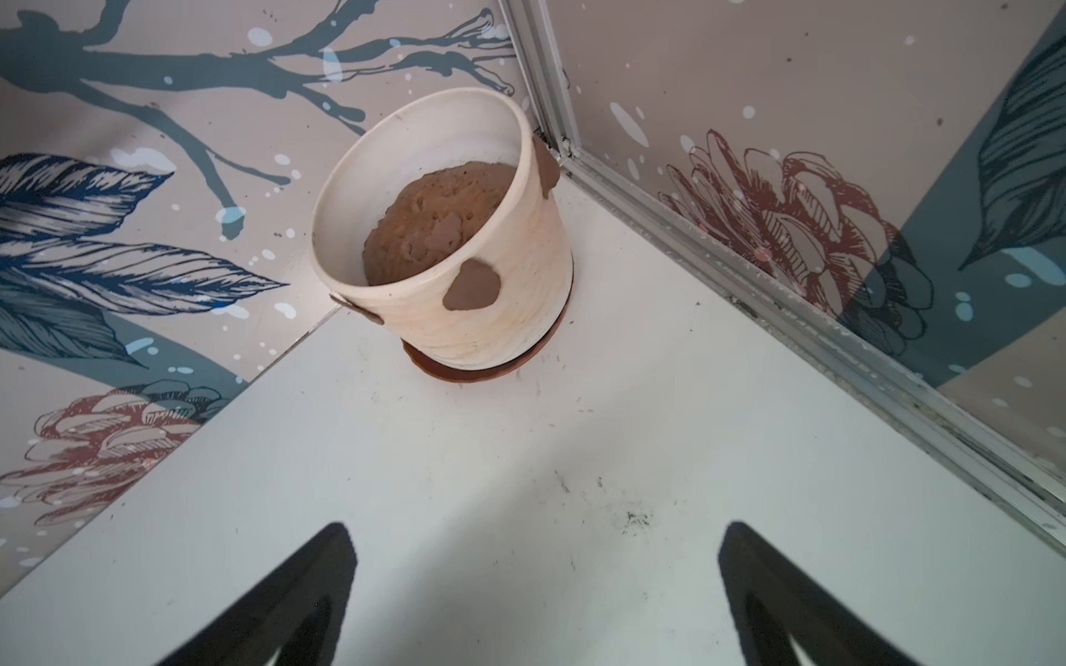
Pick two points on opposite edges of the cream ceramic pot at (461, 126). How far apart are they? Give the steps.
Physical size: about 17.7 cm
Edges: (387, 327), (528, 124)
Apparent size = sqrt((528 - 387)^2 + (327 - 124)^2) = 247 px
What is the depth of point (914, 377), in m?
0.321
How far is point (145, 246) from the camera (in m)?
0.416
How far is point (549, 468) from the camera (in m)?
0.341
